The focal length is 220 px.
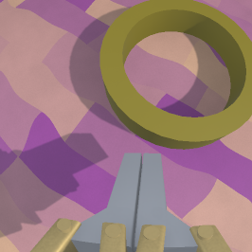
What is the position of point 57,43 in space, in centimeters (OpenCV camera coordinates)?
(-5.3, -6.0, 14.7)

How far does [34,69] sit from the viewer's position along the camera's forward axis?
142 millimetres

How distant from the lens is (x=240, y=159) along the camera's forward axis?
0.123 m

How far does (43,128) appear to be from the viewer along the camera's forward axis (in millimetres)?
131

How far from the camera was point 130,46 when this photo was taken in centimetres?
13.8

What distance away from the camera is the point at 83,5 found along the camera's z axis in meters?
0.158

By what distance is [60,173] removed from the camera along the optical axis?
0.123 m

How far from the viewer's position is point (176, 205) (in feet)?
0.385

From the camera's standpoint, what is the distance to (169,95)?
135mm

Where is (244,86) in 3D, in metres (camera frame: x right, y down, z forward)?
(0.069, -0.022, 0.110)

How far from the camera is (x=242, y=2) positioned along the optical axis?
161mm

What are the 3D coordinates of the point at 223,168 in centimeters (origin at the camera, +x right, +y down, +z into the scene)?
(5.9, 2.7, 12.2)
